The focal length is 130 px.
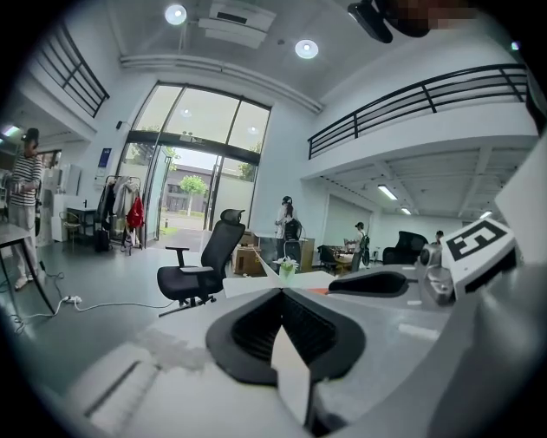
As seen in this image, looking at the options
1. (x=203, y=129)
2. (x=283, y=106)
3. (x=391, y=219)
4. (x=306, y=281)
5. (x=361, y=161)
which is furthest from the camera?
(x=391, y=219)

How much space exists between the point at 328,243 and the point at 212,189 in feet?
12.042

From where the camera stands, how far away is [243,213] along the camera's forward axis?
3.207 meters

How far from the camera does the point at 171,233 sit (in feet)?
9.322

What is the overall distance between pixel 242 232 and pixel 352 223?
4.498 metres

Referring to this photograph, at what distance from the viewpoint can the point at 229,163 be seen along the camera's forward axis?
301.9cm

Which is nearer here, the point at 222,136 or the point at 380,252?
the point at 222,136

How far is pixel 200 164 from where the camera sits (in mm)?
2880

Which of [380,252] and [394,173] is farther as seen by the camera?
[380,252]

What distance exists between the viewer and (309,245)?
3511mm

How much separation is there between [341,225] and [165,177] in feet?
17.723

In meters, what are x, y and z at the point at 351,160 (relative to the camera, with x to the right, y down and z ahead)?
(1.370, -1.055, 1.994)

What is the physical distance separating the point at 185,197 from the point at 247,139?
2157 millimetres

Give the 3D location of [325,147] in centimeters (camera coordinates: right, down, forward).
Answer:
(125.7, -177.0, 283.8)

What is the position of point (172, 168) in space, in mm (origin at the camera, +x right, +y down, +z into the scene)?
(-2525, -1262, 2697)

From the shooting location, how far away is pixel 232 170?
120.74 inches

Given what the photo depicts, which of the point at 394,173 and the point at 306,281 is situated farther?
the point at 394,173

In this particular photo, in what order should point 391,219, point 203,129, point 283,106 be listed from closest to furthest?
1. point 203,129
2. point 283,106
3. point 391,219

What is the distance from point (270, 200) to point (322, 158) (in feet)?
5.102

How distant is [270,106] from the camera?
3174 mm

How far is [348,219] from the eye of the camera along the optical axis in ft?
13.966

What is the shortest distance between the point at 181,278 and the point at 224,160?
9.387 feet

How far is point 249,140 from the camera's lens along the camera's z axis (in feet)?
10.174
